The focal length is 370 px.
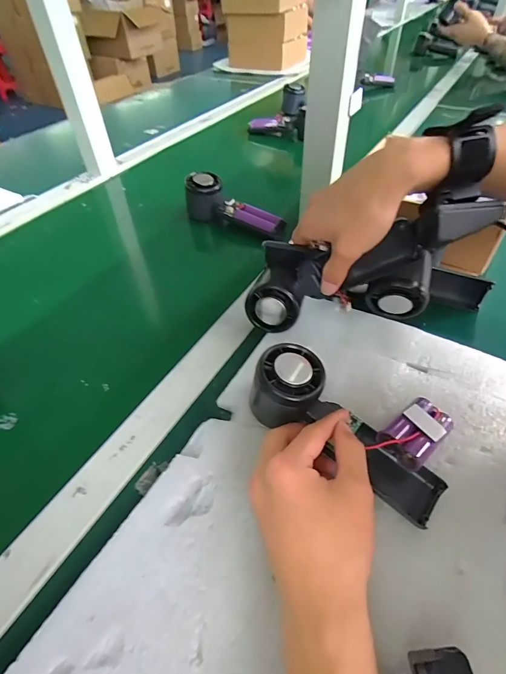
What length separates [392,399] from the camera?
336 mm

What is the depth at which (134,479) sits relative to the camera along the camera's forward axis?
298 millimetres

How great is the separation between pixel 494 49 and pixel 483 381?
49.39 inches

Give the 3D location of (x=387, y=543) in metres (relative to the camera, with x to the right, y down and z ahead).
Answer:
(0.095, 0.146, 0.260)

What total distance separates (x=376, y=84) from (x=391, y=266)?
97.9 centimetres

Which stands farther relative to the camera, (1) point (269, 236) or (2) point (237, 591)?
(1) point (269, 236)

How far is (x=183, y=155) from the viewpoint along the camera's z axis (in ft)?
2.676

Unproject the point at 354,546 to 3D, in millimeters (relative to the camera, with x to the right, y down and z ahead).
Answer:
(57, 117, 205)

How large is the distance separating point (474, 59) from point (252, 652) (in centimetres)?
170.6

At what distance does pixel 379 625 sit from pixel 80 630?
183 millimetres

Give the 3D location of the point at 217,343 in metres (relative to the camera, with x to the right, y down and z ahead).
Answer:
(-0.038, 0.008, 0.397)

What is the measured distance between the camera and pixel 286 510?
8.44 inches

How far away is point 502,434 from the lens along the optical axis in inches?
11.99

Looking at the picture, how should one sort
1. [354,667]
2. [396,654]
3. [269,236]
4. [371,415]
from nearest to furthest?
1. [354,667]
2. [396,654]
3. [371,415]
4. [269,236]

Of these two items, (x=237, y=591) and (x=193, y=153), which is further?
(x=193, y=153)

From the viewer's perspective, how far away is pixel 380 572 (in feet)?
0.819

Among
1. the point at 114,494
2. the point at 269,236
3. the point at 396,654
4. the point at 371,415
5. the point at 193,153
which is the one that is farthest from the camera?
the point at 193,153

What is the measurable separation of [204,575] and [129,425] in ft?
0.460

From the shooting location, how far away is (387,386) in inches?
13.51

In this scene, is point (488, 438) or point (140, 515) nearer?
point (140, 515)

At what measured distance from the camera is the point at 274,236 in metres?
0.528

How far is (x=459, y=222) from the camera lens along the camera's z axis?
0.290m

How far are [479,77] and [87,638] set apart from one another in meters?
1.778
